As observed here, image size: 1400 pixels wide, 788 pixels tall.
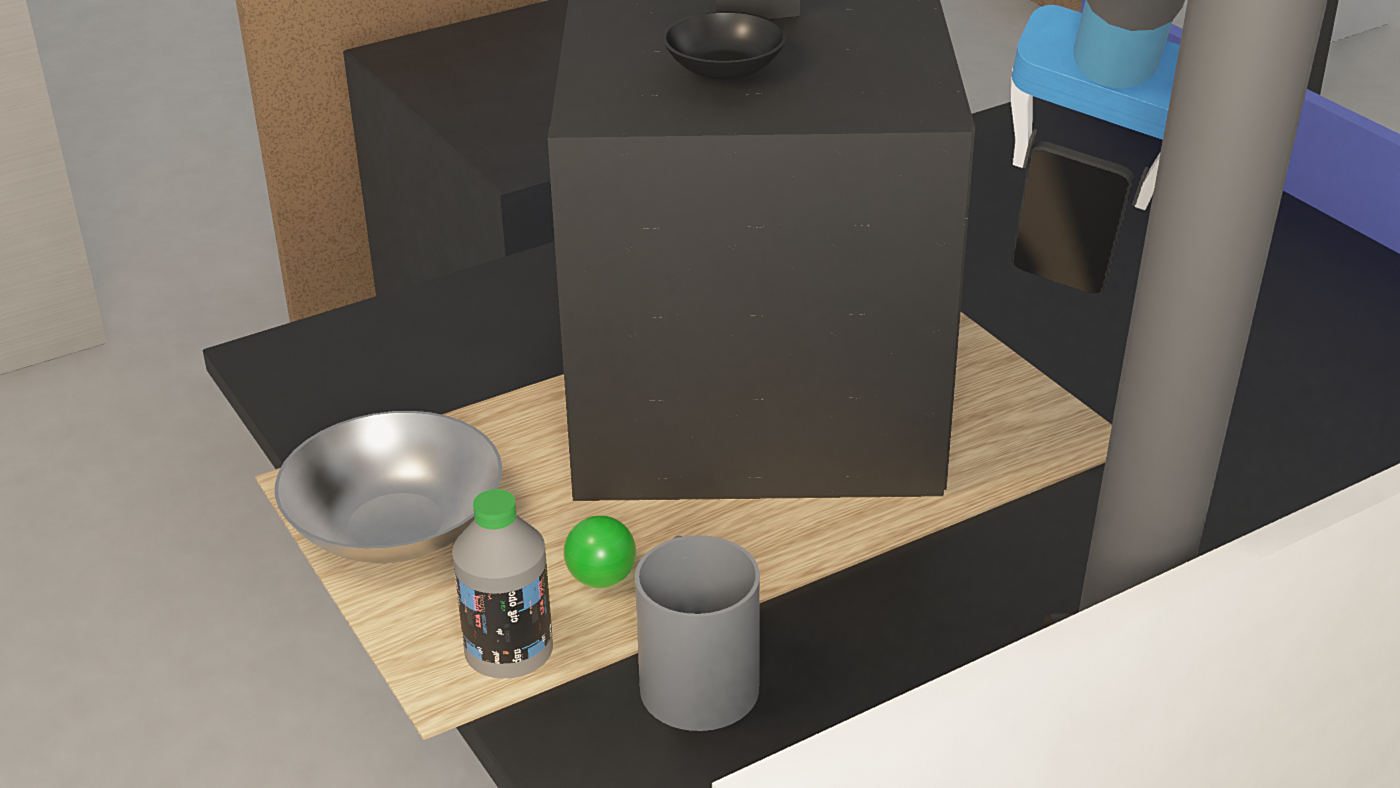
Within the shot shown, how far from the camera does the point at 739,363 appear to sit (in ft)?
4.754

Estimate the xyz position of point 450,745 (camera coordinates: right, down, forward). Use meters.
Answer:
(-0.335, 0.472, 2.468)

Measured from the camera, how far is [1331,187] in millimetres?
1893

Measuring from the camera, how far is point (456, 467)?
1533 mm

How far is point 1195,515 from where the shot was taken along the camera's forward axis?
1057mm

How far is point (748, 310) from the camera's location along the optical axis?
1421 millimetres

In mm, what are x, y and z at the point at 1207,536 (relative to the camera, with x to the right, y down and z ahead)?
(410, 115, 1482)

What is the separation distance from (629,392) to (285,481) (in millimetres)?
288

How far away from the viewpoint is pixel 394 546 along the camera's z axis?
4.598ft

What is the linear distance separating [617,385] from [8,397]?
2037 millimetres

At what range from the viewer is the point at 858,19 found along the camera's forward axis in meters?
1.504

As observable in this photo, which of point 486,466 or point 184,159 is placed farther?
point 184,159

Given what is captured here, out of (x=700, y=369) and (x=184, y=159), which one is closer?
(x=700, y=369)

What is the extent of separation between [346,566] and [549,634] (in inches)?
7.90

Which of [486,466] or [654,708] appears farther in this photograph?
[486,466]

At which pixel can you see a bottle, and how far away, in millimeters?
(502,590), 1306 millimeters

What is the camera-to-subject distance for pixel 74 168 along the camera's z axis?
12.636 ft

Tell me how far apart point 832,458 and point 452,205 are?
4.147 ft

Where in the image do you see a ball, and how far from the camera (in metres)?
(599, 551), 1.400 metres
